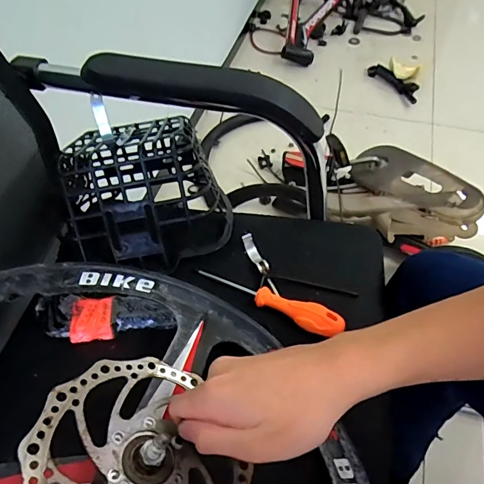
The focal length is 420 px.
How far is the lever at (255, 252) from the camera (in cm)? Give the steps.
Opposite edges: (243, 234), (266, 275)
Real size across the line of sight: about 6.0 cm
Size in the image = sqrt((266 - 243)^2 + (275 - 234)^2) = 47 px
Distance from the camera = focal length * real size / size in the image = 420 * 6.0 / 47 = 53.6 cm
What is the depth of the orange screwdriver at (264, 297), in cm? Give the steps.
Opposite edges: (201, 270), (333, 336)
Real size across the line of sight: about 17.5 cm
Size in the image = sqrt((333 - 201)^2 + (336 - 270)^2) = 148 px
Distance from the camera = focal length * real size / size in the image = 420 * 17.5 / 148 = 49.7 cm
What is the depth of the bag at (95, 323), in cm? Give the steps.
Opposite edges: (37, 318), (175, 318)
Real size across the line of sight: about 16.5 cm
Size in the image = 175 - 37 = 138 px
Distance from the camera = focal length * real size / size in the image = 420 * 16.5 / 138 = 50.2 cm
